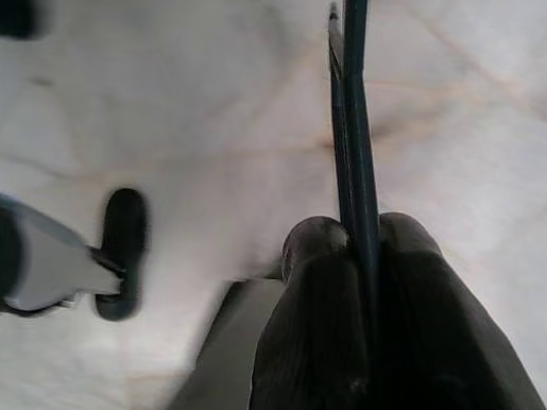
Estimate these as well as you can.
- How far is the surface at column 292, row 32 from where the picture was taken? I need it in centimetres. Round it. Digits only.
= 63
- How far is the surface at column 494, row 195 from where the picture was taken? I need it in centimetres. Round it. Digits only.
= 61
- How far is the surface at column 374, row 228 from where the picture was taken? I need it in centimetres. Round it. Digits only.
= 8
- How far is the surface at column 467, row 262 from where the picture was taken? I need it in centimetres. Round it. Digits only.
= 61
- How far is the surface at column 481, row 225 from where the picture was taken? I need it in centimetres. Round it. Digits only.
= 61
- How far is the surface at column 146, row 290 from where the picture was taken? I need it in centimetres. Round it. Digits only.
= 65
